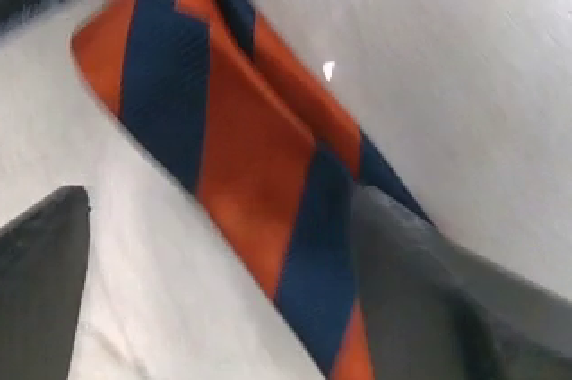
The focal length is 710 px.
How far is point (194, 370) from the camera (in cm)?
19.4
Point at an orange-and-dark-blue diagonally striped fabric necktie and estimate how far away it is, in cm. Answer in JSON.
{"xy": [192, 69], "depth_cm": 14.4}
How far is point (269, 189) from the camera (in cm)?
15.6
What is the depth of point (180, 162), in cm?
15.5
